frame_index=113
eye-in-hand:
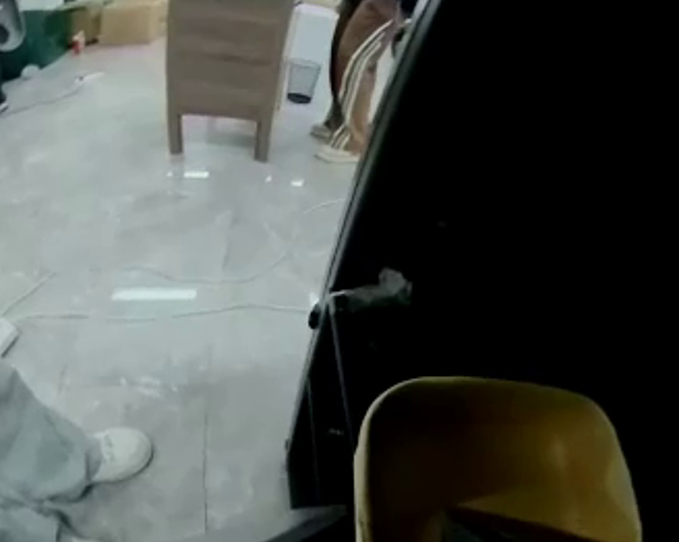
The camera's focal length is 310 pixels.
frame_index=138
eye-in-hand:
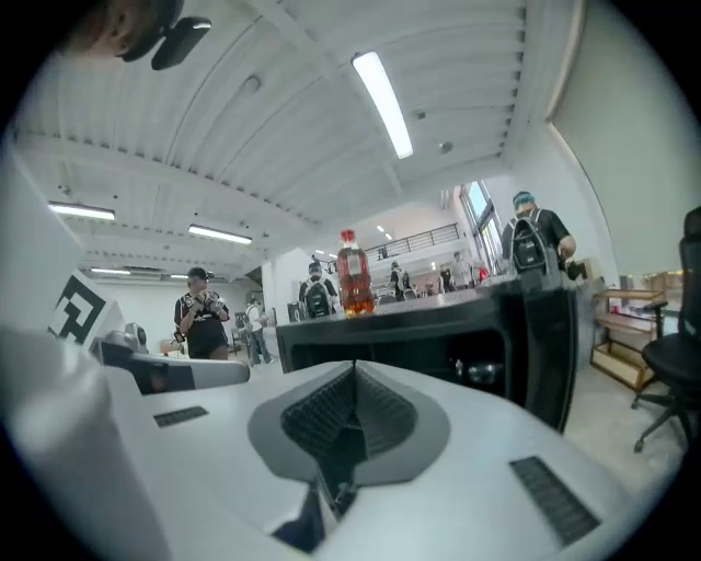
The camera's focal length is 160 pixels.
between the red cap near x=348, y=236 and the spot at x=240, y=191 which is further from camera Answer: The spot at x=240, y=191.
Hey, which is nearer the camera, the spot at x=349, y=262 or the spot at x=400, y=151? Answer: The spot at x=349, y=262.
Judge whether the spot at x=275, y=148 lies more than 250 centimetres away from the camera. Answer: No.
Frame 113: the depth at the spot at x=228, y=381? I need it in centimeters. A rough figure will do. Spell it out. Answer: Seventy-three centimetres.
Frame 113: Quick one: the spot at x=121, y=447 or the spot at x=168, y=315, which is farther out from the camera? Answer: The spot at x=168, y=315.
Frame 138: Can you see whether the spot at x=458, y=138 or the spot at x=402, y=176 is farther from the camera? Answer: The spot at x=402, y=176.
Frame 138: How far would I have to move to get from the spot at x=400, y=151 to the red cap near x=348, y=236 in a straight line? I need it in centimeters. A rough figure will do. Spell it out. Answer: One hundred eighty centimetres.
